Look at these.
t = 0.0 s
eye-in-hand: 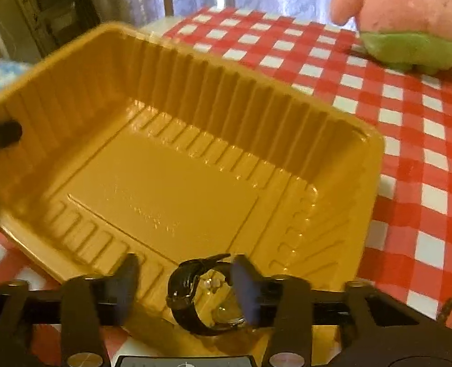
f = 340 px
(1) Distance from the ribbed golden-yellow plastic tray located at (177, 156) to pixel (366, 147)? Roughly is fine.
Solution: ~160 mm
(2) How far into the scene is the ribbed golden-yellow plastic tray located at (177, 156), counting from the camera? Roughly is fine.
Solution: ~301 mm
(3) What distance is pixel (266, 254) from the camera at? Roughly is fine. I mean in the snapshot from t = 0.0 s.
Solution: ~248 mm
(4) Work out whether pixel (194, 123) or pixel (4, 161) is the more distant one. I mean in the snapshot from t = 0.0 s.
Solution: Pixel (194, 123)
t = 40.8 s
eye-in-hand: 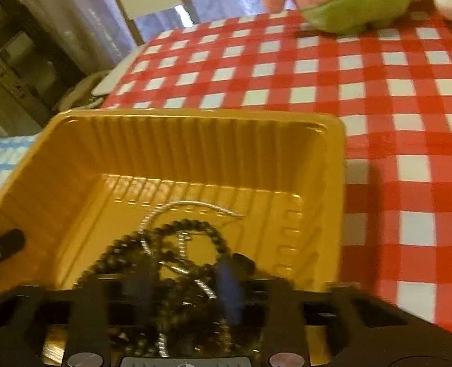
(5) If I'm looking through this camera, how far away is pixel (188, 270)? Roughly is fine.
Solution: ~247 mm
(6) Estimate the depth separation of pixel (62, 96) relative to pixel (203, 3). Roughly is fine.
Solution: ~574 mm
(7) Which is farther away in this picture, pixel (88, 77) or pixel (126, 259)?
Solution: Pixel (88, 77)
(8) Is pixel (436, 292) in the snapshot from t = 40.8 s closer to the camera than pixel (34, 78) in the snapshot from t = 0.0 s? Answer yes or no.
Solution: Yes
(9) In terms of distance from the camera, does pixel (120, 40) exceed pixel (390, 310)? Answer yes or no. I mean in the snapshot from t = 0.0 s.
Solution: Yes
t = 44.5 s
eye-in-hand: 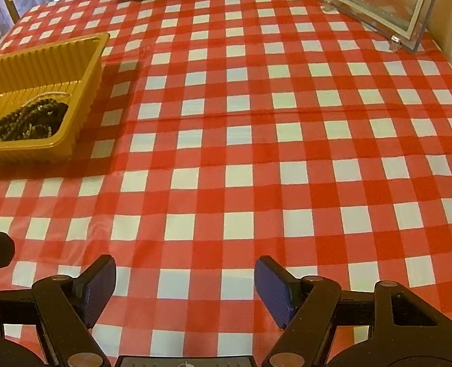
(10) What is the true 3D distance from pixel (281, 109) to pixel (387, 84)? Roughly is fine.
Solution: ~152 mm
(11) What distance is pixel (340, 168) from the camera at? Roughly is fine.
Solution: ~339 mm
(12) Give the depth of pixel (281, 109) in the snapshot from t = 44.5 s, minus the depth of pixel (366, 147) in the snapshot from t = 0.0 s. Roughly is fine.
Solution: 147 mm
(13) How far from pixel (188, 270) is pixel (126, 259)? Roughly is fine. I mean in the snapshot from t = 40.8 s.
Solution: ~52 mm
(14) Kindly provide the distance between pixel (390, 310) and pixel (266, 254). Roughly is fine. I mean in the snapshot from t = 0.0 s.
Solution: ~173 mm
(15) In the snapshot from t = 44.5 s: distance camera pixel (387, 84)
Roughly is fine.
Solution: ~400 mm
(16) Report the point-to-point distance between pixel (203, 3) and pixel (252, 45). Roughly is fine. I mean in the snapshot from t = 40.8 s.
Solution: ~1127 mm
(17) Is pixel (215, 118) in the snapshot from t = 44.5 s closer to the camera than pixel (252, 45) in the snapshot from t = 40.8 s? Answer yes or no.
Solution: Yes
